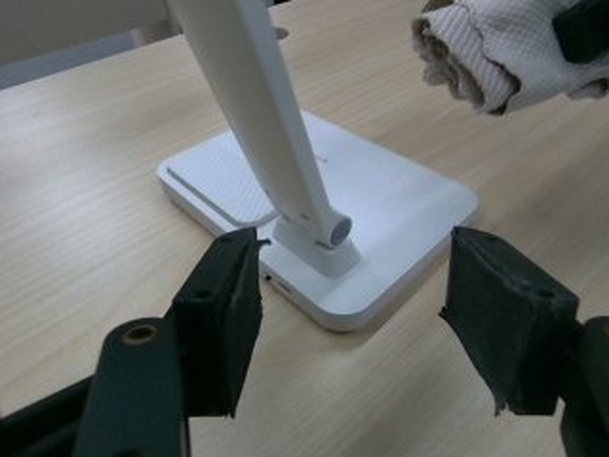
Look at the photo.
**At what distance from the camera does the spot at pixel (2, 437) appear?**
5.7 centimeters

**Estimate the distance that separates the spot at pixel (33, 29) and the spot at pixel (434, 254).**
158.3 centimeters

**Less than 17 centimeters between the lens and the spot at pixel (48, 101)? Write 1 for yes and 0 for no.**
0

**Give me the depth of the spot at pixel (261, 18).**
10.5 centimeters

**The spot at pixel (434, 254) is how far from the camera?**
21.1 centimeters

